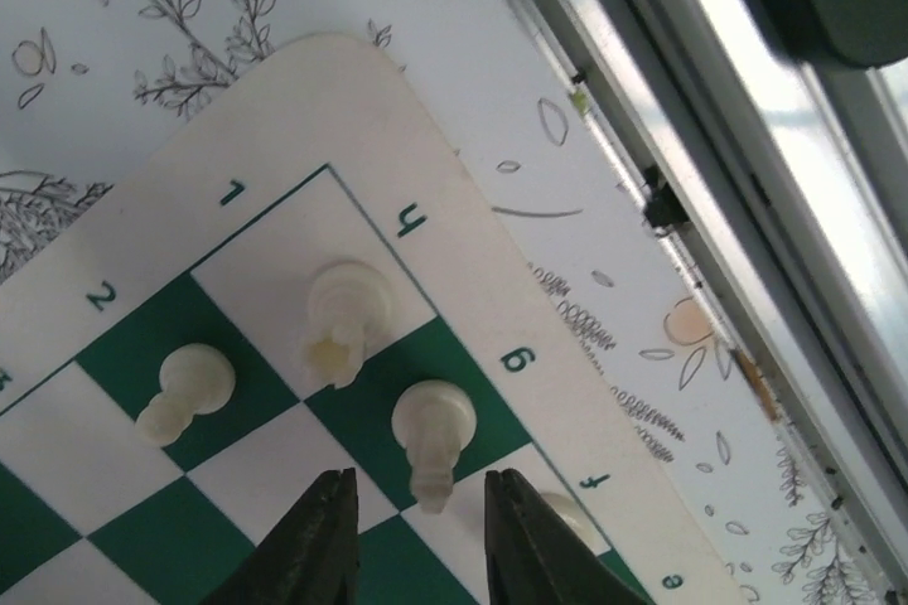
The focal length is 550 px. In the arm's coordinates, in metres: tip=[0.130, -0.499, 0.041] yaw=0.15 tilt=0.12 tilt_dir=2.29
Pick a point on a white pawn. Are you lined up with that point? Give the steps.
White pawn: pixel (197, 377)
Going straight down, the gripper lands at: (424, 451)
Offset right in the picture ≈ -0.049 m
Offset up in the picture ≈ 0.011 m
Picture right, in the arm's axes = (cos(yaw), sin(yaw)) = (cos(0.15), sin(0.15)) = (0.989, 0.149)
Picture up, in the arm's axes = (-sin(yaw), cos(yaw)) = (-0.149, 0.989)
Move = offset right × picture right + offset up × picture up = -0.049 × (0.989, 0.149) + 0.011 × (-0.149, 0.989) = (-0.050, 0.004) m
New position = tip + move = (0.130, -0.499) + (-0.050, 0.004) = (0.080, -0.495) m
Length of the move = √((-0.050)² + 0.004²) = 0.050 m
Lined up (within 0.02 m)? 0.050 ≥ 0.02, so no
